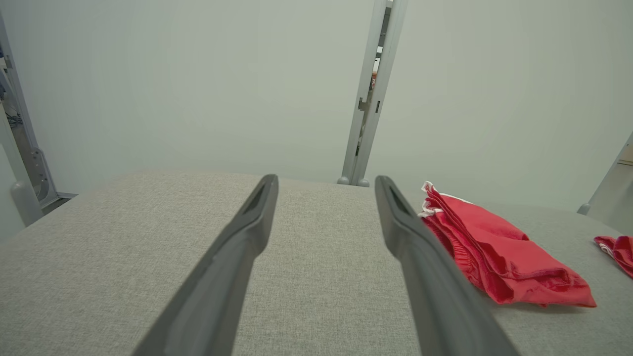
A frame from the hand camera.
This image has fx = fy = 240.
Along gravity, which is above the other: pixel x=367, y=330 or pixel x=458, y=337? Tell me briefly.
It's pixel x=458, y=337.
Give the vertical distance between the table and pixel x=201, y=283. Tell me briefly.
It's 16.4 centimeters up.
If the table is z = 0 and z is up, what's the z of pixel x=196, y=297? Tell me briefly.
It's 16.4 centimeters up.
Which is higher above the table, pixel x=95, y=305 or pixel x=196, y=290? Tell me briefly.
Pixel x=196, y=290 is higher.
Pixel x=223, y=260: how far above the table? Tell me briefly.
Its height is 16.5 centimeters.
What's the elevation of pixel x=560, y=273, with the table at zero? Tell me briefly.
It's 3.4 centimeters up.
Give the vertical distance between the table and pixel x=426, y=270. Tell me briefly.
It's 16.7 centimeters up.
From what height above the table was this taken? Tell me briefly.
The camera is at 21.7 centimeters.
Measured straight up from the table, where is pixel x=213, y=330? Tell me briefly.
Its height is 15.9 centimeters.
